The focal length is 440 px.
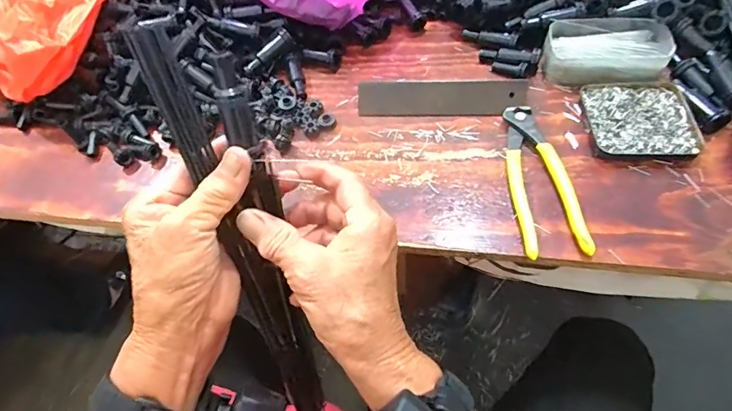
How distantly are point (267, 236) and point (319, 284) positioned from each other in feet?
0.15

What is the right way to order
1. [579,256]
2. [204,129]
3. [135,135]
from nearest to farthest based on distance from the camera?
[204,129], [579,256], [135,135]

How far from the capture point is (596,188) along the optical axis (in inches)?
15.92

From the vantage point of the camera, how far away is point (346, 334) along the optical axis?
0.25m

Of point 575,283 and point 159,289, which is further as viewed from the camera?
point 575,283

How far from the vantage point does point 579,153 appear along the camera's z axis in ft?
1.40

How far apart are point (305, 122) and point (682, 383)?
1214 millimetres

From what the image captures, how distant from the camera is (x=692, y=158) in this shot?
40.8 cm

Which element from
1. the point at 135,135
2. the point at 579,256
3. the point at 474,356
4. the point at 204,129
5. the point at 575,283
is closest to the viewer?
the point at 204,129

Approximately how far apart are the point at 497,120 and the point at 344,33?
0.22 m

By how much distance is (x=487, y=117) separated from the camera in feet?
1.52

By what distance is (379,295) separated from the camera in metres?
0.26

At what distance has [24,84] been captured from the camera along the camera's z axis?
0.47m

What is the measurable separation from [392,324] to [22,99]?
19.17 inches

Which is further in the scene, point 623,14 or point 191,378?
point 623,14

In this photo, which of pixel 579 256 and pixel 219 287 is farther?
pixel 579 256

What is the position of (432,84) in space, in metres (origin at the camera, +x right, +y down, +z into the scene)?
(0.071, -0.129, 0.468)

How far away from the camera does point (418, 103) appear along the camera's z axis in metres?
0.47

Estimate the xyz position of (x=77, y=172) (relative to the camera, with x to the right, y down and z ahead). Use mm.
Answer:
(-312, -36, 482)

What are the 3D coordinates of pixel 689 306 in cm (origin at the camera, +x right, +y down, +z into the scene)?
(81.9, 25.6, 111.3)

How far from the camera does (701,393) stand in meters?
1.06

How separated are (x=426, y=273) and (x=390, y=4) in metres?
0.56

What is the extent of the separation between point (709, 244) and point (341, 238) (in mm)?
319
